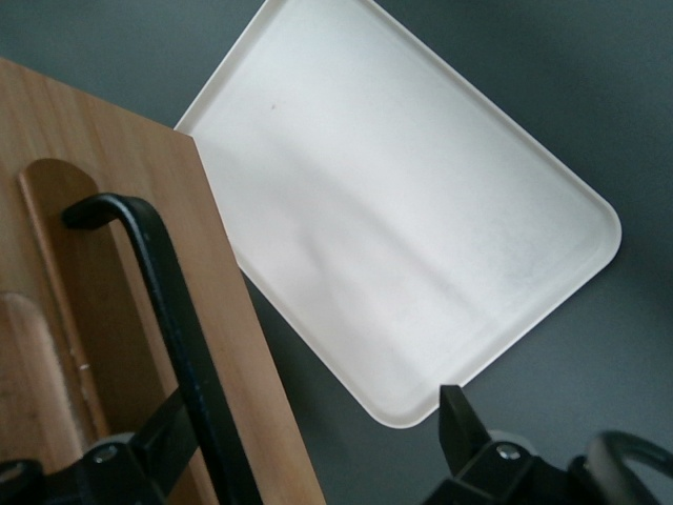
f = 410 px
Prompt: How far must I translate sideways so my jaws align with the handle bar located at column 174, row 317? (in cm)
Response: 4.0 cm left

